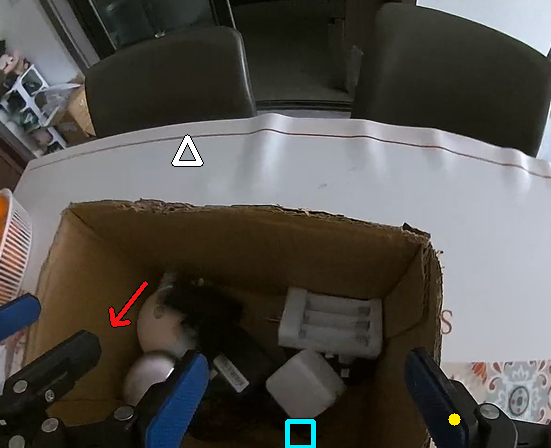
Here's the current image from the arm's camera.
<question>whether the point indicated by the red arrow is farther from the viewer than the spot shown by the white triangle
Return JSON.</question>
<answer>{"answer": false}</answer>
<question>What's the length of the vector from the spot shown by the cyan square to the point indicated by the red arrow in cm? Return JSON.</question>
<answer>{"answer_cm": 18.9}</answer>
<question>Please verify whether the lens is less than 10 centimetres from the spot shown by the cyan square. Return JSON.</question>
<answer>{"answer": false}</answer>
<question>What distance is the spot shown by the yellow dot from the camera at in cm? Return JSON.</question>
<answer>{"answer_cm": 5.5}</answer>
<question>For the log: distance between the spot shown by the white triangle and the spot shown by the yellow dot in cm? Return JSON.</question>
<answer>{"answer_cm": 41.1}</answer>
